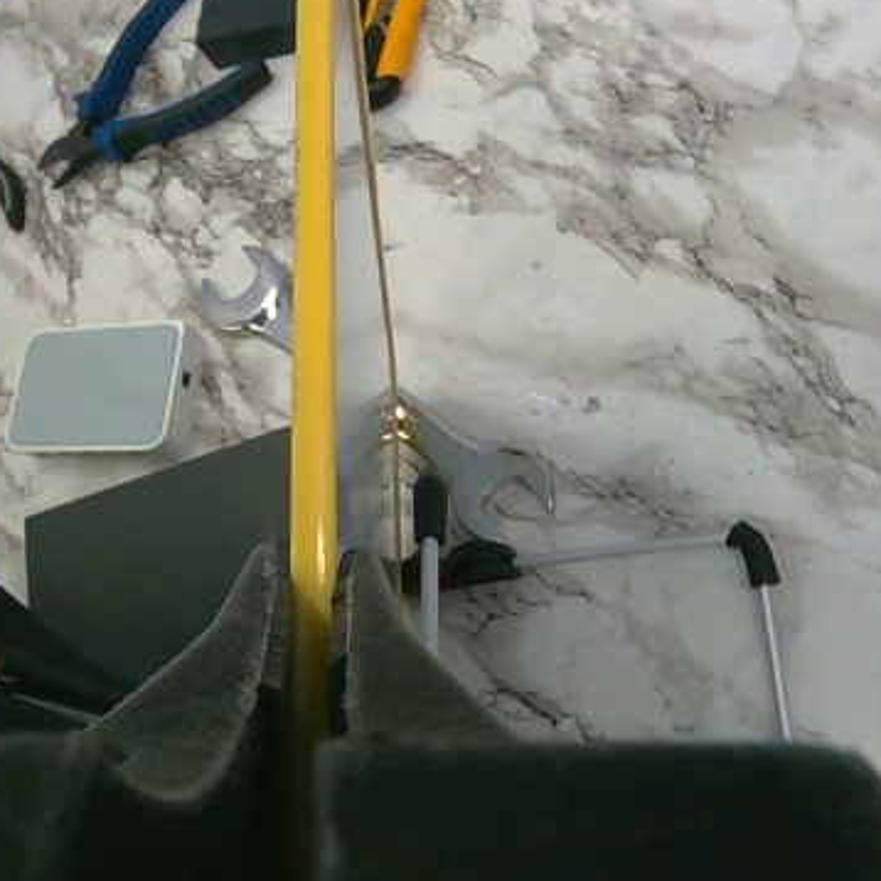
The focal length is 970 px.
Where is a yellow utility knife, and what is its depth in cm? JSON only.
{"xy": [394, 11], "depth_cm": 50.5}
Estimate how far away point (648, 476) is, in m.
0.399
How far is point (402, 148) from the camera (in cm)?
49.7
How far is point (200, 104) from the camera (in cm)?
54.1
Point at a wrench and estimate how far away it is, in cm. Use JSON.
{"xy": [264, 311], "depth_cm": 49.1}
